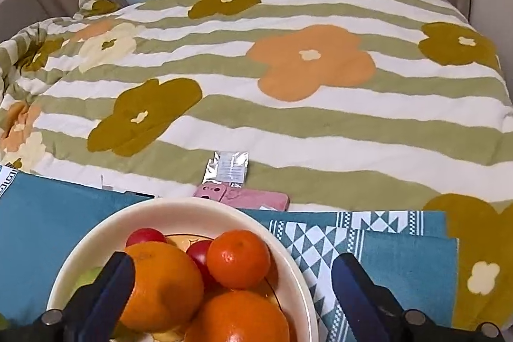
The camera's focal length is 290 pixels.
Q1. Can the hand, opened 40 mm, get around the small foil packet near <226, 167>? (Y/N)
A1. N

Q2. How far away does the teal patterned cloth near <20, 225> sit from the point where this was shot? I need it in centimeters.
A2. 29.6 cm

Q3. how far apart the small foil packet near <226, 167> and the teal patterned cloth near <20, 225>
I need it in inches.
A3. 13.1 in

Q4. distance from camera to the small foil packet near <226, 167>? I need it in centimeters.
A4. 49.1 cm

